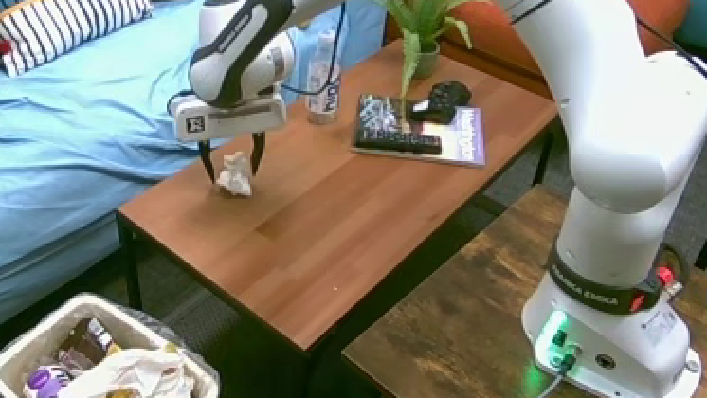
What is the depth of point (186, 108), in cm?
128.6
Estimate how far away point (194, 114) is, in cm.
129.5
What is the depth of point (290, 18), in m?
1.016
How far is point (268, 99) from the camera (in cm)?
130.1
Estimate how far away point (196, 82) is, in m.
1.136
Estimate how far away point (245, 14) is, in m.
1.043
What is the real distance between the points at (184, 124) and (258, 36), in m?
0.313
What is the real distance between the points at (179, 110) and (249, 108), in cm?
12.2
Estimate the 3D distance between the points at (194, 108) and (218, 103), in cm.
16.8
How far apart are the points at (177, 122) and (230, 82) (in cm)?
22.5
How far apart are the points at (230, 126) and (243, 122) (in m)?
0.024
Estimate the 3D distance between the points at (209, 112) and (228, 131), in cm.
5.1
